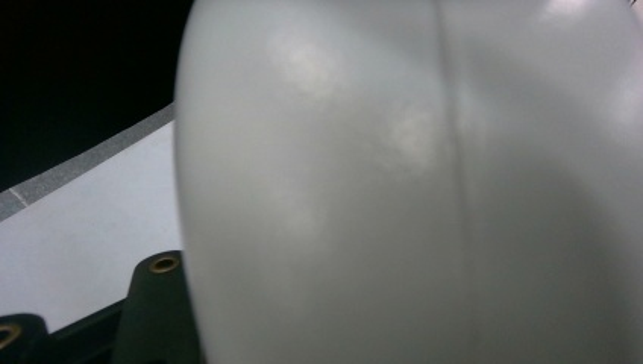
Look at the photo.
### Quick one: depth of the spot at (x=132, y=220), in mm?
317

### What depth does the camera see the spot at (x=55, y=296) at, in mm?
267

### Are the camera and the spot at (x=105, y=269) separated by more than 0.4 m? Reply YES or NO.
NO

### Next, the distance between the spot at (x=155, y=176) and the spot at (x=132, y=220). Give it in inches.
2.3

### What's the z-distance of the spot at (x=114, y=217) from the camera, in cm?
32.0

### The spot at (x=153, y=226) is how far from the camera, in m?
0.313

